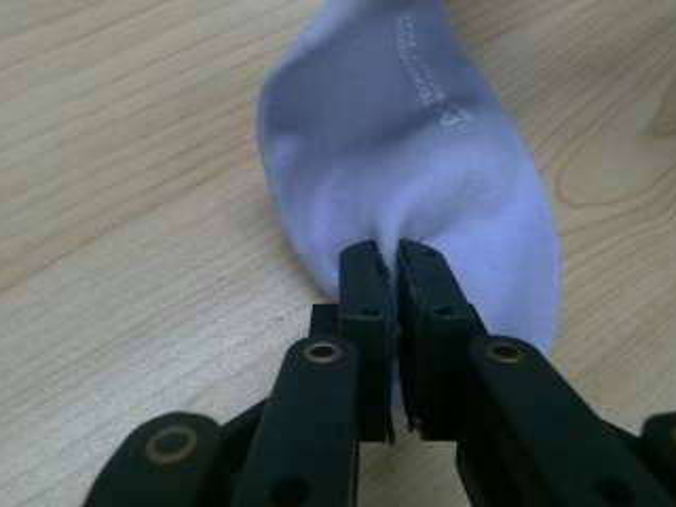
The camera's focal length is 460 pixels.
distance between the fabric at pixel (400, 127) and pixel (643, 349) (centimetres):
8.4
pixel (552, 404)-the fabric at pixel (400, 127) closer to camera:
pixel (552, 404)
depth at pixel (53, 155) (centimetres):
12.1
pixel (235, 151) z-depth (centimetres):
12.6
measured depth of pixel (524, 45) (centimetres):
14.8
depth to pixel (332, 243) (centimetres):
9.7
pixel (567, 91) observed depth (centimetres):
14.3
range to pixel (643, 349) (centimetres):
11.6
